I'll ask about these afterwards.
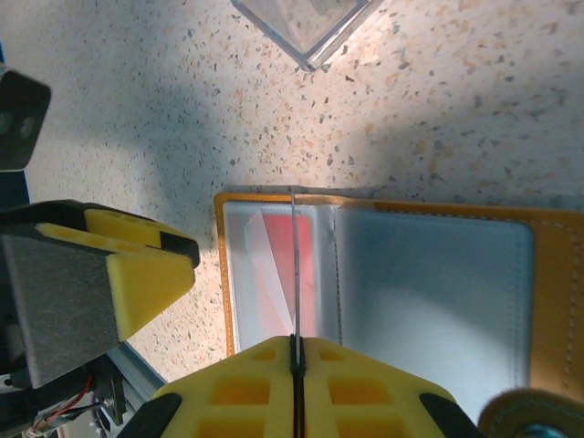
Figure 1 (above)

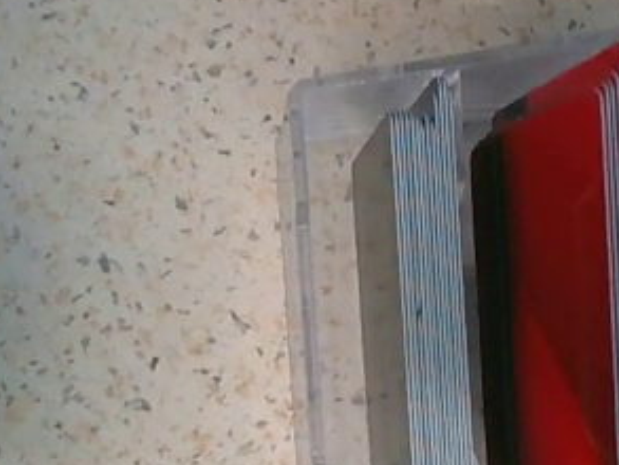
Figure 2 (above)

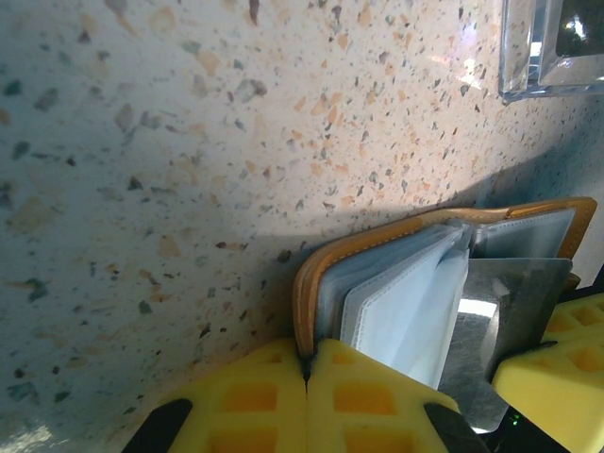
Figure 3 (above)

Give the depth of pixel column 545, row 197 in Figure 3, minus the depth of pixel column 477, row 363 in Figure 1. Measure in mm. 84
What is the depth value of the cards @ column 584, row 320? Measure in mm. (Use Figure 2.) 138
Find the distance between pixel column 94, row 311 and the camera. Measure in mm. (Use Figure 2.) 232
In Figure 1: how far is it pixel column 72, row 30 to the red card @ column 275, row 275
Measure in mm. 304
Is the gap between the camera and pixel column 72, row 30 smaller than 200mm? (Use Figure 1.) No.
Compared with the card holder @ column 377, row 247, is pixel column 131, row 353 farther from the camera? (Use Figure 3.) No.
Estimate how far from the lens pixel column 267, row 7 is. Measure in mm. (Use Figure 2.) 224
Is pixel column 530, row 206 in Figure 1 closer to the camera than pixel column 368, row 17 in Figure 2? Yes.
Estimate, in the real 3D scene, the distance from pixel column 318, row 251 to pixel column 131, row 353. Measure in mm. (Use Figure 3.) 44
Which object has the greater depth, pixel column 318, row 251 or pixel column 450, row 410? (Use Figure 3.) pixel column 318, row 251
